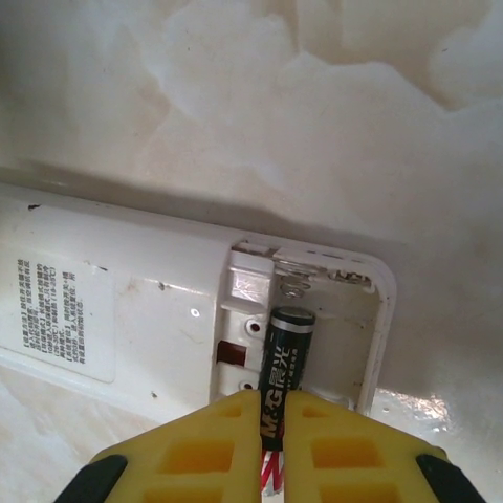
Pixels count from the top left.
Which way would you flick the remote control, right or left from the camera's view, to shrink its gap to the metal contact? right
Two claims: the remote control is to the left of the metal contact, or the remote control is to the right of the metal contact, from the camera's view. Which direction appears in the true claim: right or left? left
